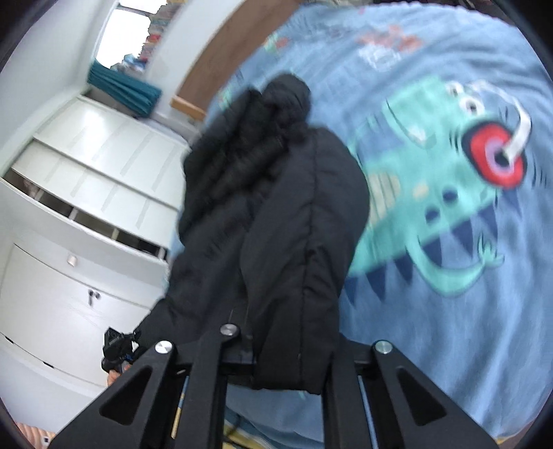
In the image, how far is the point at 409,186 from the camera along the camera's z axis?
152 millimetres

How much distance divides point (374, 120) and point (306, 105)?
172 mm

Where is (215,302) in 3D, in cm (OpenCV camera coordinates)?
(-6.3, 7.7, 21.9)

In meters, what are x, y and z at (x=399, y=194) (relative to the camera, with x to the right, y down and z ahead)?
(0.109, -0.033, 0.158)

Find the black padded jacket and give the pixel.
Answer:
[276, 214]

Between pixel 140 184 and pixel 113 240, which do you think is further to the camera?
pixel 140 184

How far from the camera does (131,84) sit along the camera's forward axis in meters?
1.33

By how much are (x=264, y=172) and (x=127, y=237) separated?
1448 millimetres

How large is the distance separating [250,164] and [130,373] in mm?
270

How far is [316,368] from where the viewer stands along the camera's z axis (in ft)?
0.21

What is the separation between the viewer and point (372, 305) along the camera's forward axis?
14.9 centimetres

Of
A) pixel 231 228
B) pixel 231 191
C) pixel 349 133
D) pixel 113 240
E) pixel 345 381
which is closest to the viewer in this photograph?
pixel 345 381

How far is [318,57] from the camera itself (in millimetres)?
444

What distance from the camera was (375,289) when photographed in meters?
0.15

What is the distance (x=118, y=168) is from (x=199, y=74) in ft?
3.50

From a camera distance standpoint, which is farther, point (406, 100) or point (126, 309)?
point (126, 309)

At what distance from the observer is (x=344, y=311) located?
0.17 m

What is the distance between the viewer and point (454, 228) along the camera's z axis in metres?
0.11
